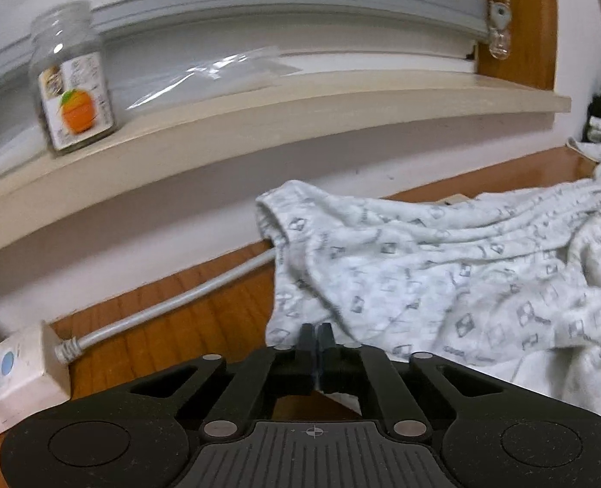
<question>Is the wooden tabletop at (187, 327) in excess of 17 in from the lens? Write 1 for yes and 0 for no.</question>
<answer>0</answer>
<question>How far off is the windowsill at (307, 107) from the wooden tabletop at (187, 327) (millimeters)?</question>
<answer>150 mm</answer>
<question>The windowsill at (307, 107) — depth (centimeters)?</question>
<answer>17.7 cm</answer>
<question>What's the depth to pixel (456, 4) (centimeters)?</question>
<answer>29.4 cm</answer>
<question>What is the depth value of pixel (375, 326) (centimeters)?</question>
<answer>15.3 cm</answer>
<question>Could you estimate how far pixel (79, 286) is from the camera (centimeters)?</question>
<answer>19.2 cm</answer>
